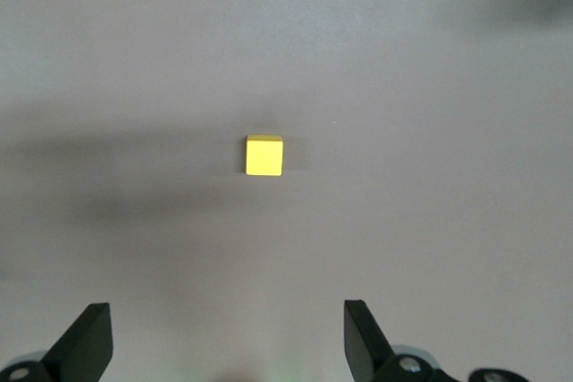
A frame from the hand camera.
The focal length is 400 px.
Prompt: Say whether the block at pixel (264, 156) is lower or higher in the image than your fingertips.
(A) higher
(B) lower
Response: A

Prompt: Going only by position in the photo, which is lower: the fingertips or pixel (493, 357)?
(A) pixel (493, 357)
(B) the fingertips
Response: A

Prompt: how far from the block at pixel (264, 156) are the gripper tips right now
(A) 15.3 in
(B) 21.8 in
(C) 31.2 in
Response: A

